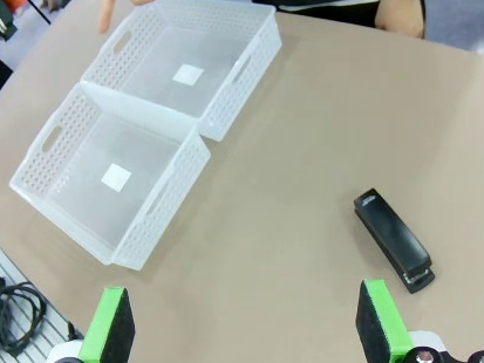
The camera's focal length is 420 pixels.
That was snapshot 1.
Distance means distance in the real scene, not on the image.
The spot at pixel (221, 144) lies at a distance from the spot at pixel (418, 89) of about 28.4 centimeters.
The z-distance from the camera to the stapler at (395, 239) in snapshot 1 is 40.4 centimeters.
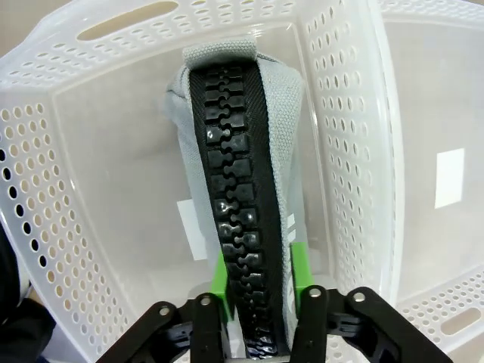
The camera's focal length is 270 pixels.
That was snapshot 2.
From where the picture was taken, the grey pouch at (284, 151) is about 10.0 centimeters away.
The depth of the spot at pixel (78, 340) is 14.7 centimeters.
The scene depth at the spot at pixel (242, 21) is 14.8 centimeters.
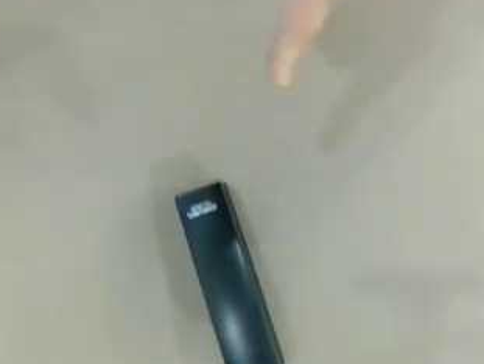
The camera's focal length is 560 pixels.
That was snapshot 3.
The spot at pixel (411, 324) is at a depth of 33.9 centimeters.
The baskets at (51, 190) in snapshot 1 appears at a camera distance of 69.6 centimeters.
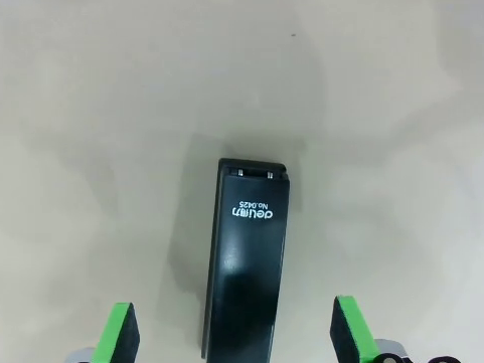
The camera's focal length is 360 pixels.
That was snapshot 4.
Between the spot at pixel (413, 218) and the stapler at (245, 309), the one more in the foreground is the stapler at (245, 309).
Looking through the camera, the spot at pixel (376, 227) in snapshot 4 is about 18.9 centimeters away.
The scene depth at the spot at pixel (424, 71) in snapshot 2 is 16.4 centimeters.
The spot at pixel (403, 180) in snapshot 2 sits 11.1 centimeters from the camera.
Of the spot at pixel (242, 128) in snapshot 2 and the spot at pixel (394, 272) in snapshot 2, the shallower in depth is the spot at pixel (242, 128) in snapshot 2.
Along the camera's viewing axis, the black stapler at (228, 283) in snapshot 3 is 29.4 centimeters out.
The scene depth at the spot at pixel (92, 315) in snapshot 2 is 16.8 centimeters.
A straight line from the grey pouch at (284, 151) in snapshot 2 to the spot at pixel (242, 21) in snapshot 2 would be 10.2 centimeters long.
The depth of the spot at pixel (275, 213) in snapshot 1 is 52.7 centimeters.
